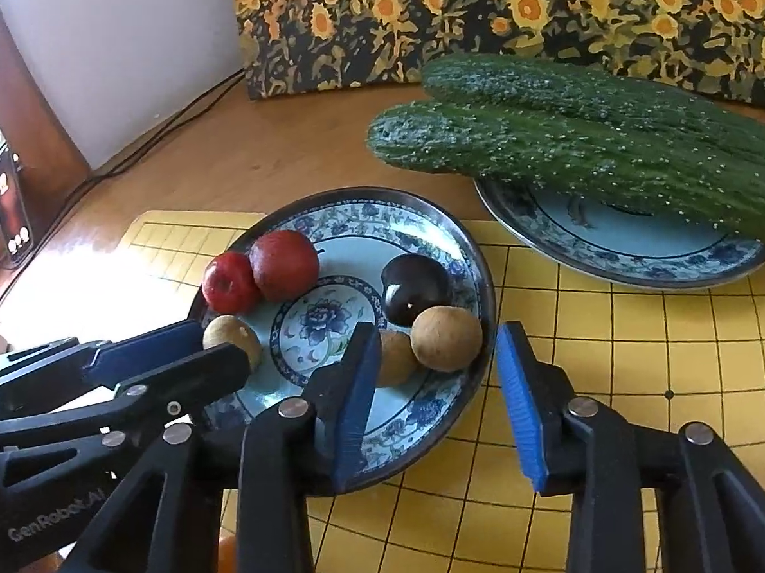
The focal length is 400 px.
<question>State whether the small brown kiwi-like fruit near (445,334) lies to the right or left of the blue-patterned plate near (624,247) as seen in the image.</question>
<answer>left</answer>
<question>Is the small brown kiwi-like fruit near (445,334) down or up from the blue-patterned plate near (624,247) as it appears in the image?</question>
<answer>down</answer>
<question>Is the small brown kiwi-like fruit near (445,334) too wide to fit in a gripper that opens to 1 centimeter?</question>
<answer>yes</answer>
